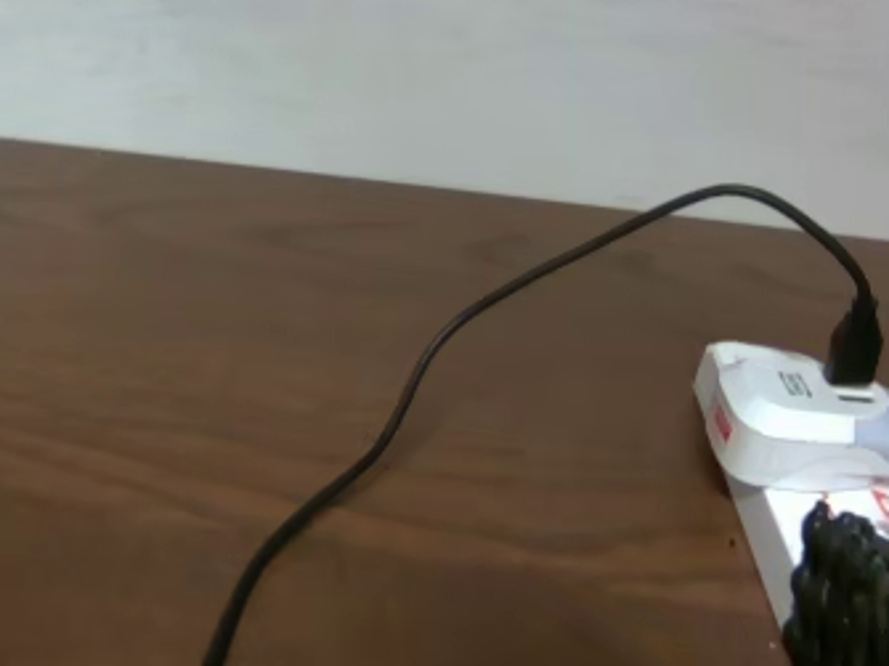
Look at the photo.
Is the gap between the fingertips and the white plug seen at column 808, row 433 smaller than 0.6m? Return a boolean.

true

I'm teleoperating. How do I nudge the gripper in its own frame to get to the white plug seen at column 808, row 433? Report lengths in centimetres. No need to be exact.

right by 17; down by 10; forward by 19

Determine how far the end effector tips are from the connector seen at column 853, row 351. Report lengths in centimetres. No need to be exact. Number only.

30

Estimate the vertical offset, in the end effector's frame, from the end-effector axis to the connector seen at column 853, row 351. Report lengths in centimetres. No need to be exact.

down by 8

